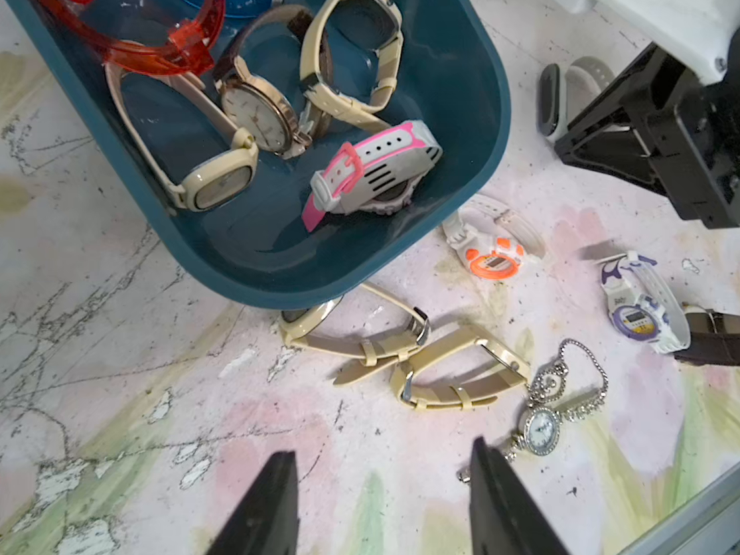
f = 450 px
1. How far from the camera would you say the watch located at x=551, y=102 is? Answer in millimeters.
273 millimetres
2. i need the depth for the spot at pixel x=664, y=337
Answer in millimeters.
277 millimetres
3. How much farther than the spot at pixel x=677, y=83 is the spot at pixel x=584, y=255 from the camera? Answer in millimeters.
116 millimetres
4. Can you tell how far the box located at x=501, y=112 is from the camera? Answer in millimeters.
200 millimetres
5. which of the spot at pixel x=620, y=3 and the spot at pixel x=638, y=239 does the camera see from farther away
the spot at pixel x=638, y=239
6. Work out how far the spot at pixel x=638, y=239 is from the box located at x=501, y=112. Answer in millimeters.
177 millimetres
